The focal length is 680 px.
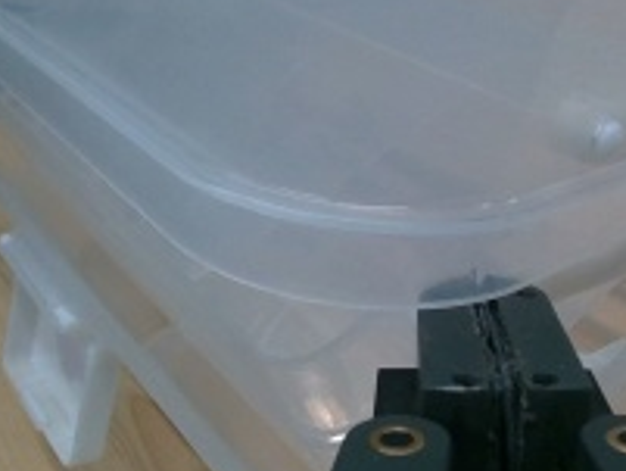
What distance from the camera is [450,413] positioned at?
0.269 feet

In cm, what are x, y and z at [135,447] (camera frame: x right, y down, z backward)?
(-7.3, 8.9, -29.2)

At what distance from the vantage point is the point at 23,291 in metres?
0.256

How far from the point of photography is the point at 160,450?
28.7cm

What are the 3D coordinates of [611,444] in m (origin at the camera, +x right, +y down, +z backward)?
(0.033, 0.023, -0.069)

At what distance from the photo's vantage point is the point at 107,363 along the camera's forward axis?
0.221 m

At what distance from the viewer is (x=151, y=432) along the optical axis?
29.6cm

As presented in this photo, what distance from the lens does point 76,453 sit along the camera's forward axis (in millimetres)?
229

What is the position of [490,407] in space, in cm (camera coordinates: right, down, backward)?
(2.2, 2.2, -8.2)

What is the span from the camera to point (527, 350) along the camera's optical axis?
0.088 m

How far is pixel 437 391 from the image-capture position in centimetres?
8.2

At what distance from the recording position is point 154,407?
0.306 metres
